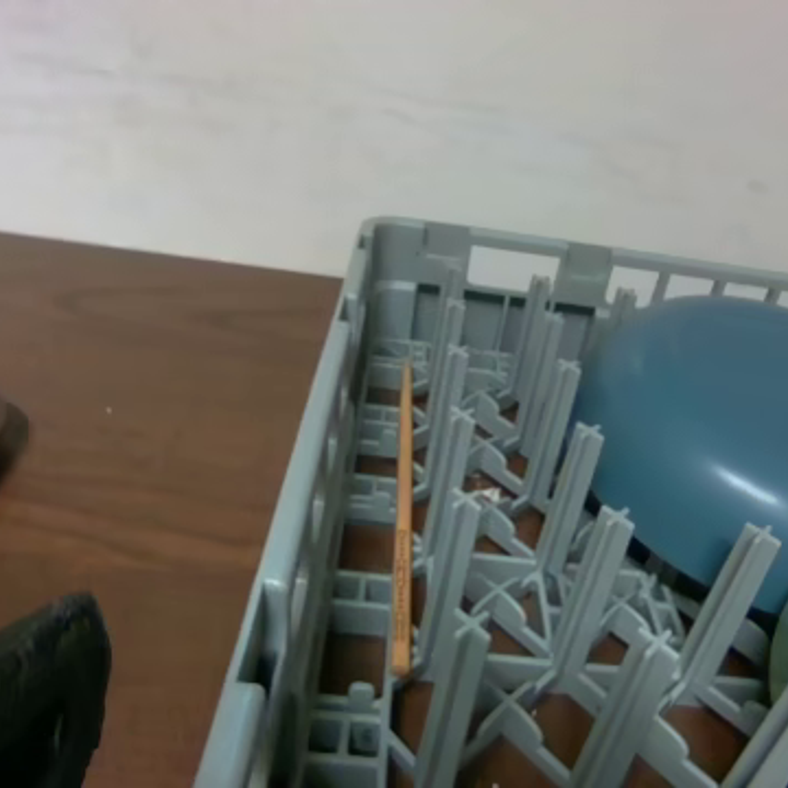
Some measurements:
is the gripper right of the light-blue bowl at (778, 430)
No
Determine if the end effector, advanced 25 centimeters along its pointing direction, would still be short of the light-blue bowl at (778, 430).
No
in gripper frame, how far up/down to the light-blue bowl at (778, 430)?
Down: 6.7 centimeters
